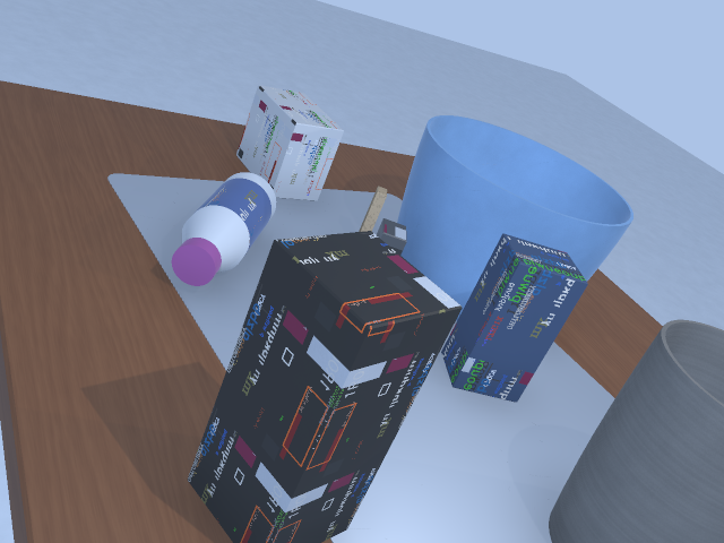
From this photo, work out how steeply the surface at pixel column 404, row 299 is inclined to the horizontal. 0°
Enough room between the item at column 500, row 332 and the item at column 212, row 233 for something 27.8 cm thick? no
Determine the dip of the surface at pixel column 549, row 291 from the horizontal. 90°
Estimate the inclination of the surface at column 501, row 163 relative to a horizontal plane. 85°
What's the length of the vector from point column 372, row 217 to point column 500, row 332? 18.3 cm
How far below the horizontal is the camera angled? 27°
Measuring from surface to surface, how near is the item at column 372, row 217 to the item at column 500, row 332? 13.7 cm
